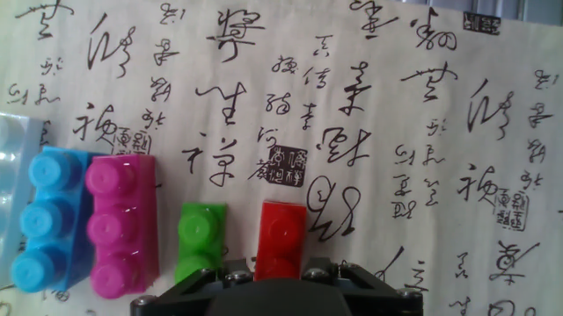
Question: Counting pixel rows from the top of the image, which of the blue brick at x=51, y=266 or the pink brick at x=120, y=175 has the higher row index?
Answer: the blue brick

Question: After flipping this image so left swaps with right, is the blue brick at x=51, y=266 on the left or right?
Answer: right

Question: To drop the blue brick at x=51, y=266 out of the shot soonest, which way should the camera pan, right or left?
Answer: right

